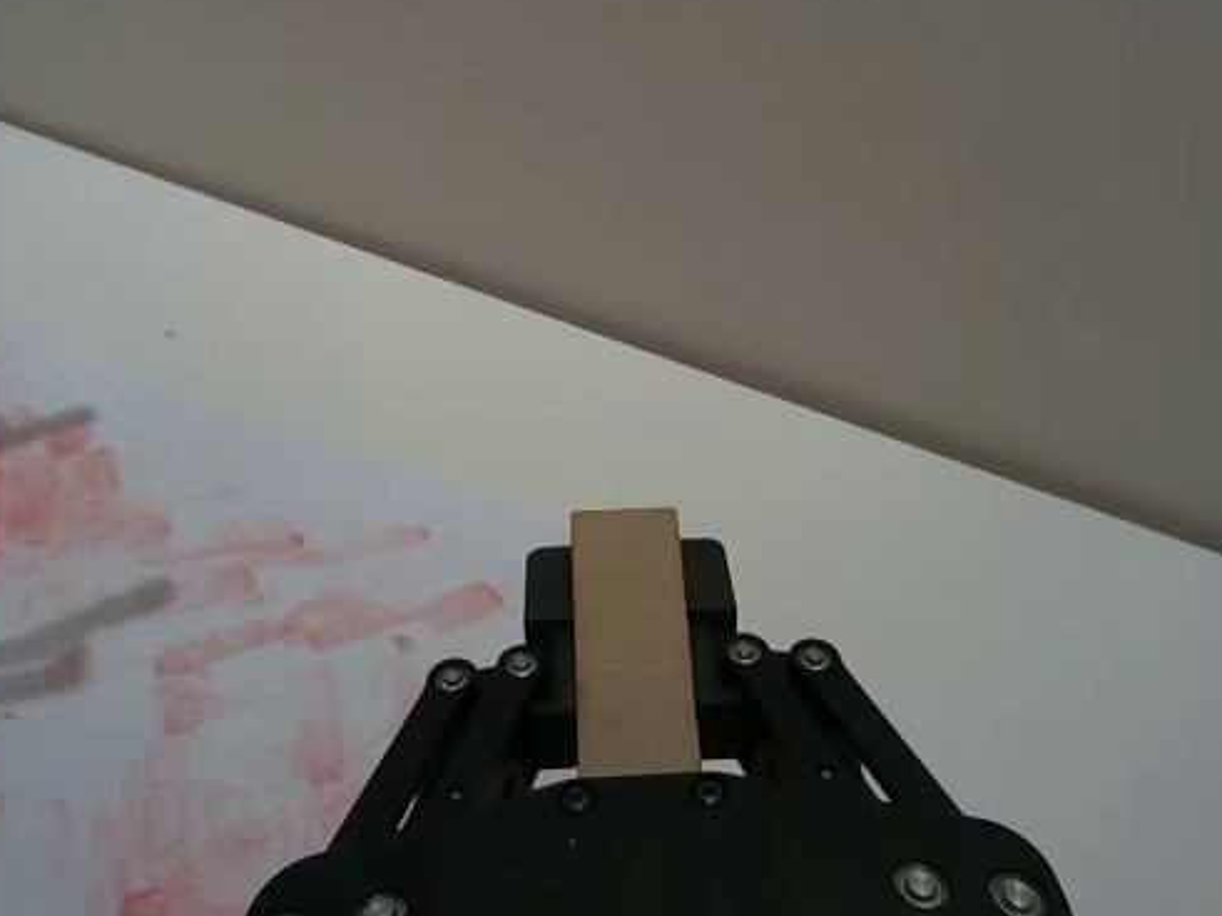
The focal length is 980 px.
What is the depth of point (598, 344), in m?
0.385
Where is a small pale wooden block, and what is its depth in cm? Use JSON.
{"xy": [633, 633], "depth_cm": 14.3}
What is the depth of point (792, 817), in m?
0.105
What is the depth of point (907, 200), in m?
0.318
